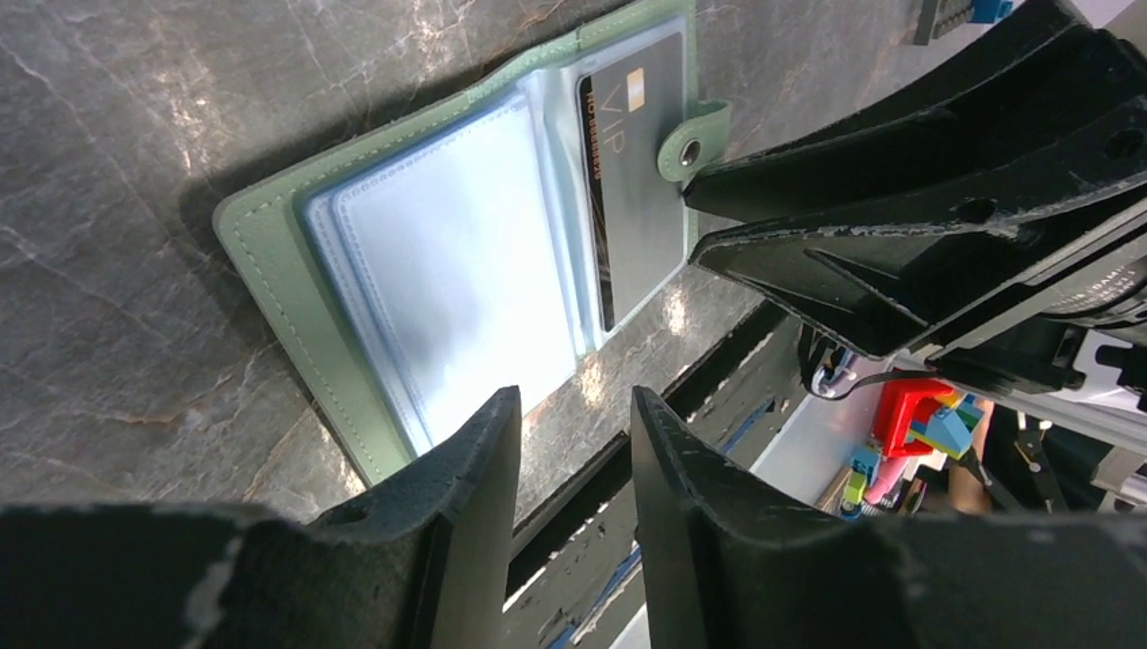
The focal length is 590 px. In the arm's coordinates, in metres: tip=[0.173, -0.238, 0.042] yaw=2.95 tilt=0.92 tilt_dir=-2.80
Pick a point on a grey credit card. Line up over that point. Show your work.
Grey credit card: at (630, 95)
Going straight down, the gripper lands at: (497, 361)
Offset right in the picture ≈ 0.054 m
Offset up in the picture ≈ 0.068 m
Picture right, in the arm's axes = (cos(yaw), sin(yaw)) = (cos(2.95), sin(2.95)) = (-0.982, 0.190)
Picture up, in the arm's axes = (-sin(yaw), cos(yaw)) = (-0.190, -0.982)
Move = offset right · picture right + offset up · picture up = 0.054 · (-0.982, 0.190) + 0.068 · (-0.190, -0.982) = (-0.066, -0.057) m
Target = tip + move = (0.173, -0.238) + (-0.066, -0.057) = (0.107, -0.295) m
Length of the move = √((-0.066)² + (-0.057)²) = 0.087 m
Already lined up (within 0.02 m)? 0.087 ≥ 0.02, so no
